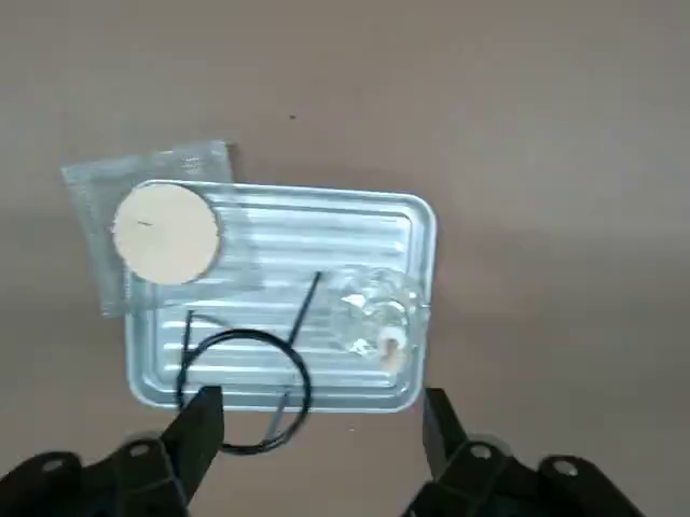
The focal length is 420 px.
[request] As the gripper's camera sees it, which way, up or down, to aim at the pale disc at (166,237)?
1) up 2) down
[reply] 1)
[request] Does the pale disc at (166,237) lie left or right of the jaws?
1) left 2) right
[reply] 1)
[request] Give me the in-plane correction for aiming the gripper at the tray at (307,231).
1) 29 millimeters to the left, 53 millimeters down 2) 29 millimeters to the left, 53 millimeters up 3) 29 millimeters to the right, 53 millimeters down 4) 29 millimeters to the right, 53 millimeters up
[reply] 2)
[request] How much approach distance remains between the fingertips and the tray at (307,231)?
1) 423 millimeters 2) 213 millimeters
[reply] 2)
[request] distance camera the pale disc at (166,237)
1) 496 millimeters 2) 343 millimeters
[reply] 2)
